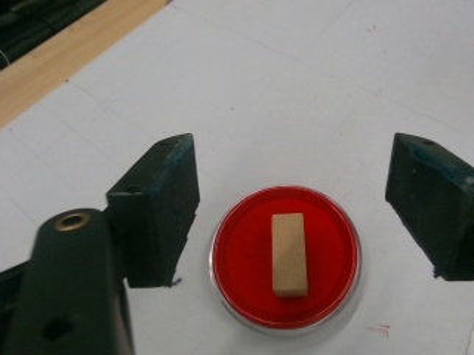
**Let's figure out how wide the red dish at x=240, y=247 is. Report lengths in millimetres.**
76 millimetres

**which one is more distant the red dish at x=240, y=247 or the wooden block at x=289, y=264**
the red dish

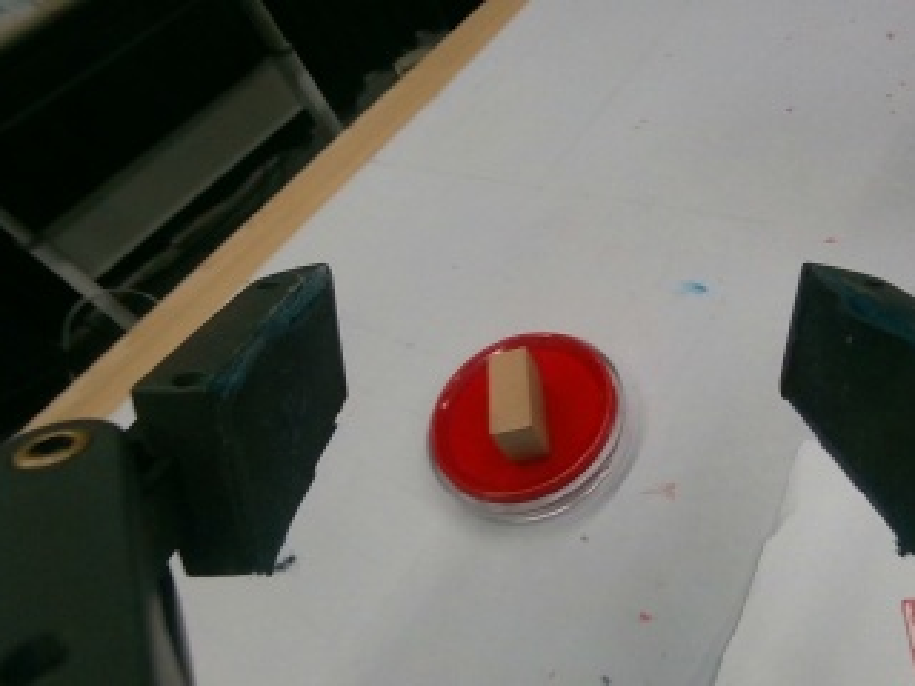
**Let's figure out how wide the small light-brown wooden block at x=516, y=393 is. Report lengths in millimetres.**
18 millimetres

